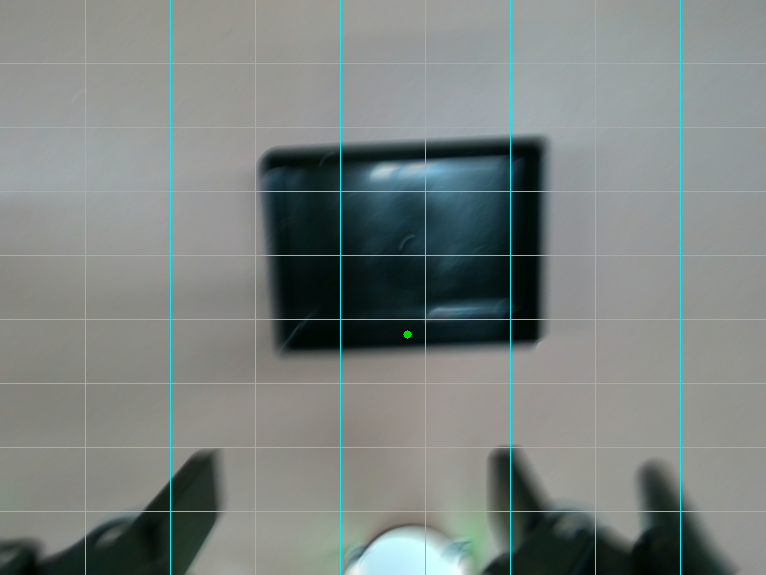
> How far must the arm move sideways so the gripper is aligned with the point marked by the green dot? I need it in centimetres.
right by 4.3
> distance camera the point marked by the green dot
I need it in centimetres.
60.4
